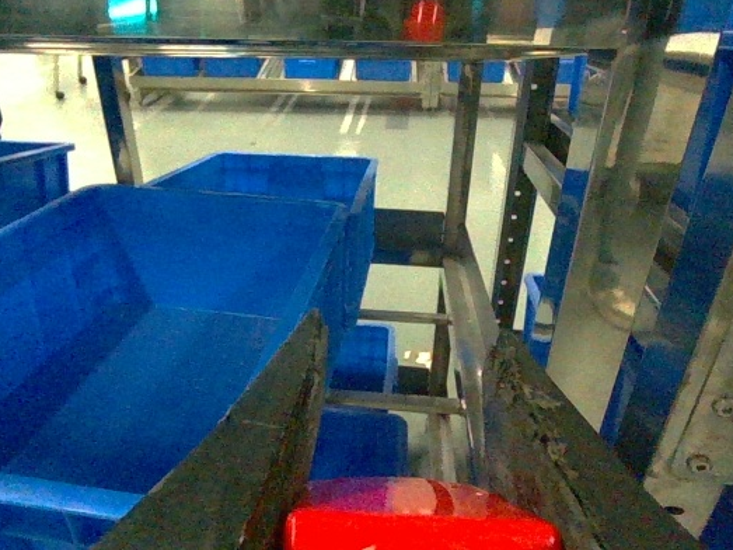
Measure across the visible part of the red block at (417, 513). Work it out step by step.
Real size ≈ 3.0 cm
Endpoints: (290, 513), (530, 513)
Size in pixels = 530 - 290 = 240 px
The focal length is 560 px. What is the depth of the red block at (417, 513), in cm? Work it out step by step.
Distance from the camera = focal length * real size / size in pixels = 560 * 3.0 / 240 = 7.0 cm
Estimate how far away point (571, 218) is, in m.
0.277
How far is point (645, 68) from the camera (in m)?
0.220
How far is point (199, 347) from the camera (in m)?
0.650
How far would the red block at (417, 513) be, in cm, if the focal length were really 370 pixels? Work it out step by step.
Distance from the camera = focal length * real size / size in pixels = 370 * 3.0 / 240 = 4.6 cm
